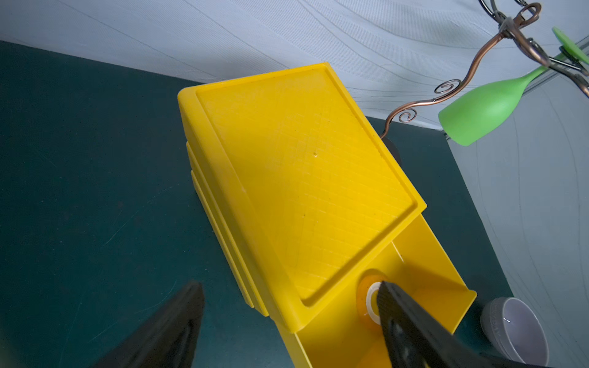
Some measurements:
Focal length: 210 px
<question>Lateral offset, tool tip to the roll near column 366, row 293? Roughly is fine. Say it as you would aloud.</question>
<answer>Eight centimetres to the right.</answer>
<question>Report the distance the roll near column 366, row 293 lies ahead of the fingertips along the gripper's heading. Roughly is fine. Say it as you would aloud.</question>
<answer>Nine centimetres.</answer>
